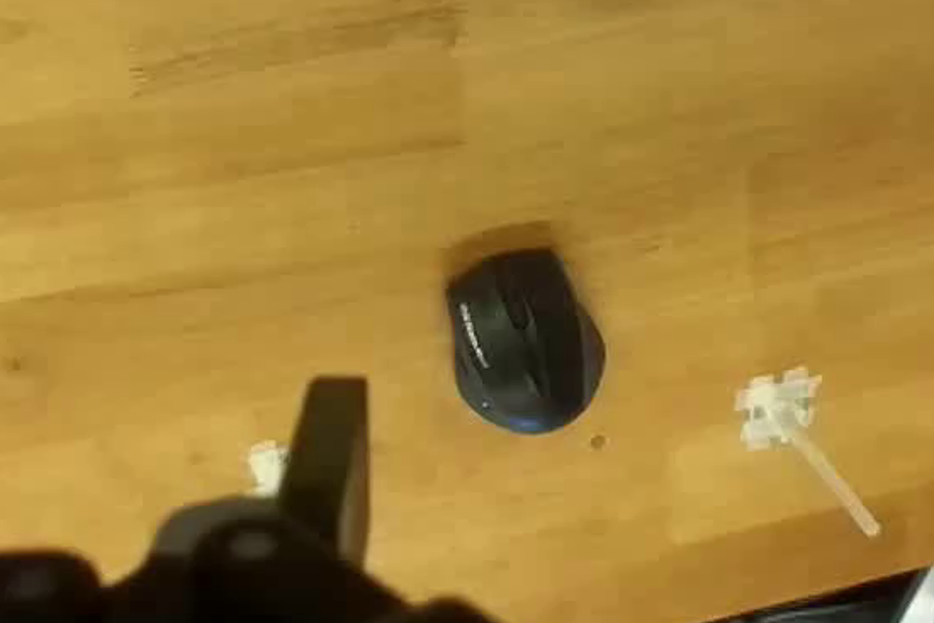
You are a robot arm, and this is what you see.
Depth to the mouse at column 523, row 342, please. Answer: 56.7 cm
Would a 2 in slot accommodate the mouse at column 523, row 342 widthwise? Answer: no
